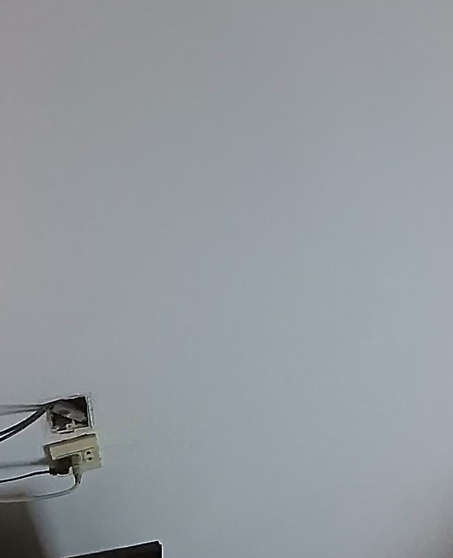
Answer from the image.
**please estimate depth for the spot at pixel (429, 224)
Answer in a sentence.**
Along the camera's viewing axis, the spot at pixel (429, 224) is 0.909 metres out.

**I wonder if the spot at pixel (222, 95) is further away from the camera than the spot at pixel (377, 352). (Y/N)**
N

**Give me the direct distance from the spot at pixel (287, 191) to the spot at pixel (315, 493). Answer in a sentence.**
The straight-line distance between the spot at pixel (287, 191) and the spot at pixel (315, 493) is 0.774 metres.

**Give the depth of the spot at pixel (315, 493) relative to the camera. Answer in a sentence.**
The spot at pixel (315, 493) sits 1.154 metres from the camera.

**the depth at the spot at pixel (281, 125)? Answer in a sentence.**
The estimated depth of the spot at pixel (281, 125) from the camera is 0.707 metres.

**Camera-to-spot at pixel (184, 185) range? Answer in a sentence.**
The distance between the lens and the spot at pixel (184, 185) is 0.691 metres.

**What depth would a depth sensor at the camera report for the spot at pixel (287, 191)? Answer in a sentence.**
The spot at pixel (287, 191) appears at a camera distance of 0.758 metres.

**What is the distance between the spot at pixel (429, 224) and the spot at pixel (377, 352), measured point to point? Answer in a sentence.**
The estimated distance from the spot at pixel (377, 352) to the spot at pixel (429, 224) is 0.278 metres.

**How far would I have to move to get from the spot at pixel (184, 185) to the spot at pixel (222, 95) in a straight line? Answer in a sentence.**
Measured point to point, the spot at pixel (184, 185) and the spot at pixel (222, 95) are 0.137 metres apart.

